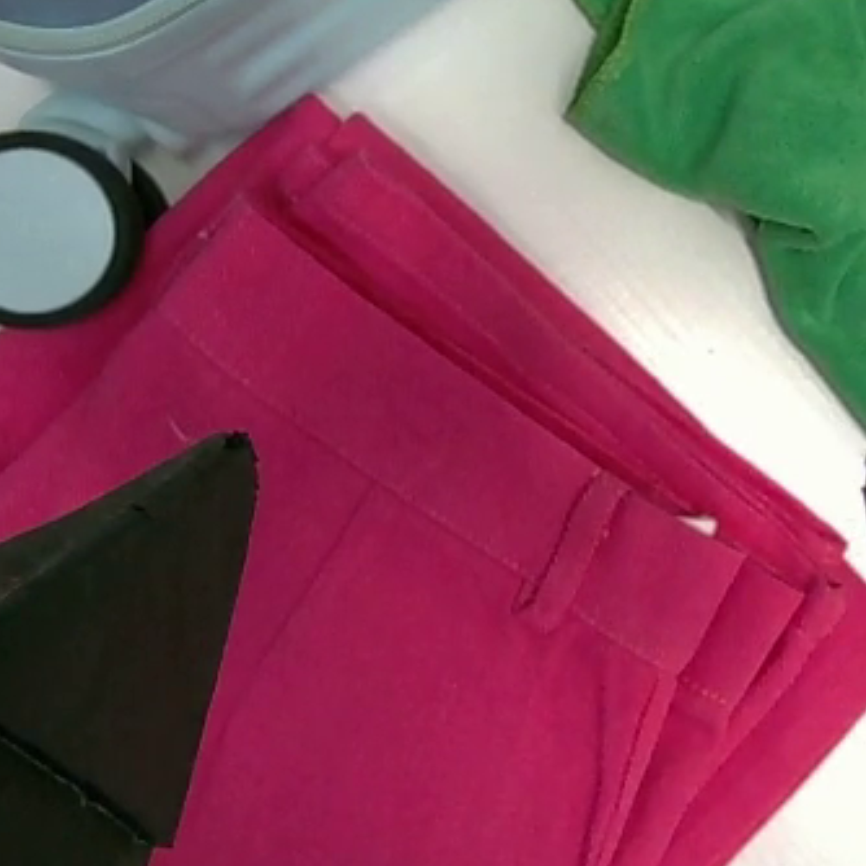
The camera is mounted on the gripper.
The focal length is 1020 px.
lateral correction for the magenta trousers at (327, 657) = 6.9cm left
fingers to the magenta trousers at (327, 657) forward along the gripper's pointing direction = 3.4cm
